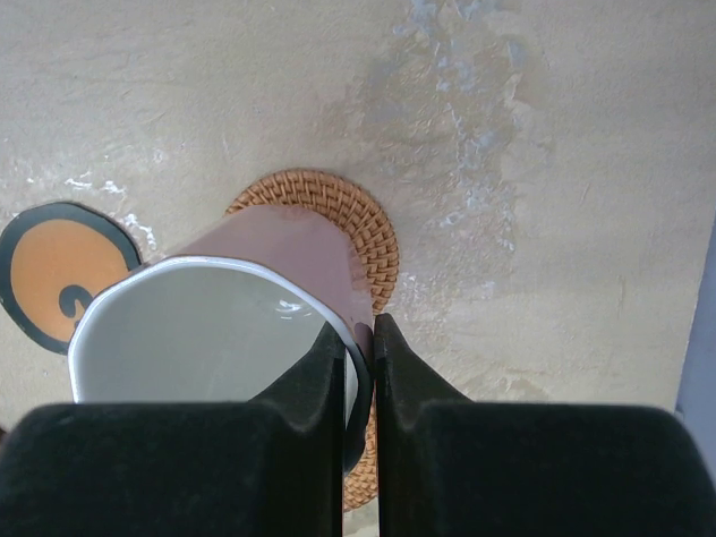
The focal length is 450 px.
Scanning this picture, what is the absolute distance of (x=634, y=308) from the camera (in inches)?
9.89

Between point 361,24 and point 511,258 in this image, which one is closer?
point 361,24

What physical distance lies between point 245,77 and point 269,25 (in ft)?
0.08

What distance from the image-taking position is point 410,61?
0.20 m

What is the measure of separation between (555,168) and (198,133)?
7.00 inches

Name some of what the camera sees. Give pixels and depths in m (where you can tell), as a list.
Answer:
- coaster [335,205]: 0.225 m
- white-pink mug [267,239]

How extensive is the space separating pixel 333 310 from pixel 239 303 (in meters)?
0.09

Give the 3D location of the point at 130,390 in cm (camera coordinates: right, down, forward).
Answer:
(-6.9, 3.7, 13.5)

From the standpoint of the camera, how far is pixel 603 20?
19.9 cm

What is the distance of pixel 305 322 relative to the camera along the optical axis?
0.22 meters

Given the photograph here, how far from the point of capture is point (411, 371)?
9.3cm

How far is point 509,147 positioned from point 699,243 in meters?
0.12

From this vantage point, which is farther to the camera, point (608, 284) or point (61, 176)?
point (608, 284)

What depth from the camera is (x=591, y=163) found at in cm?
22.2

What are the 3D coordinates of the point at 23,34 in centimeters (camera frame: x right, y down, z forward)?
(-15.0, -10.5, 20.2)

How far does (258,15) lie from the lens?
19.8 cm

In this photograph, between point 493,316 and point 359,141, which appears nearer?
point 359,141

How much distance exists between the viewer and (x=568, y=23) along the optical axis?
199mm
